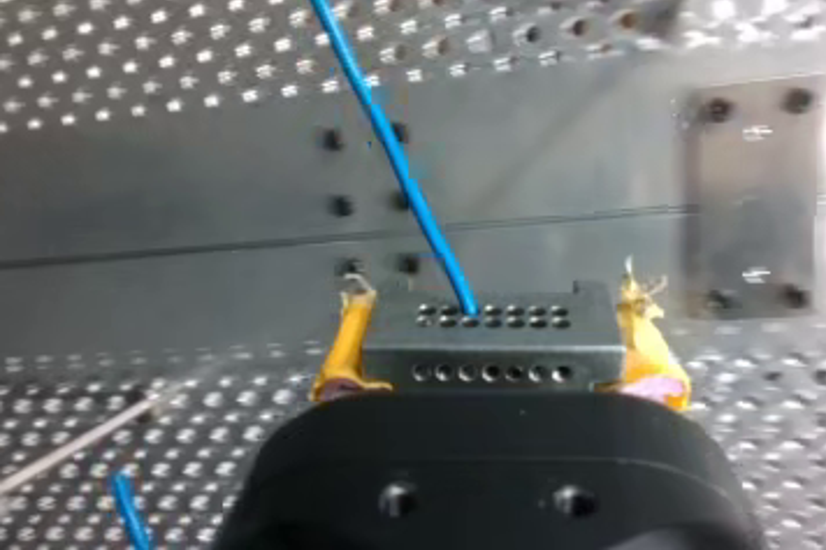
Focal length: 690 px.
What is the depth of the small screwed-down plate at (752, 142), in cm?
29.5
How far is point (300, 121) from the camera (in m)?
0.327
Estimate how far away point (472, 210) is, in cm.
32.2
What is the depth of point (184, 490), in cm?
38.8
